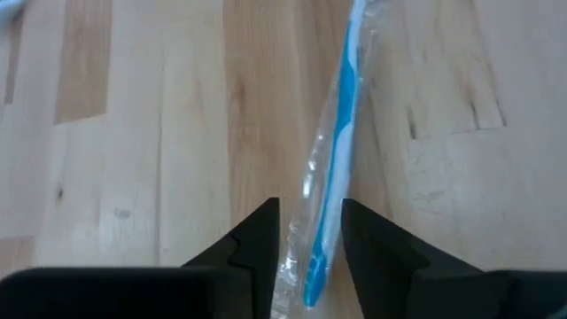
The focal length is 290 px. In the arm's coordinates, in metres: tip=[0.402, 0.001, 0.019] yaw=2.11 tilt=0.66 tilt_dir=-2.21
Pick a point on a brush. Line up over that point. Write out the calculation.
Brush: pixel (335, 176)
Where the gripper would land: (321, 212)
Error right in the picture: about 0.008 m
Error up in the picture: about 0.016 m
Picture right, in the arm's axes = (cos(yaw), sin(yaw)) = (cos(2.11), sin(2.11)) = (-0.513, 0.858)
Picture up, in the arm's axes = (-sin(yaw), cos(yaw)) = (-0.858, -0.513)
Move = error right * picture right + error up * picture up = 0.008 * (-0.513, 0.858) + 0.016 * (-0.858, -0.513) = (-0.018, -0.001) m
New position = tip + move = (0.402, 0.001) + (-0.018, -0.001) = (0.384, 0.000) m
Distance to move = sqrt((-0.018)^2 + (-0.001)^2) = 0.018 m
Already lined up (within 0.02 m)? 0.018 < 0.02, so yes
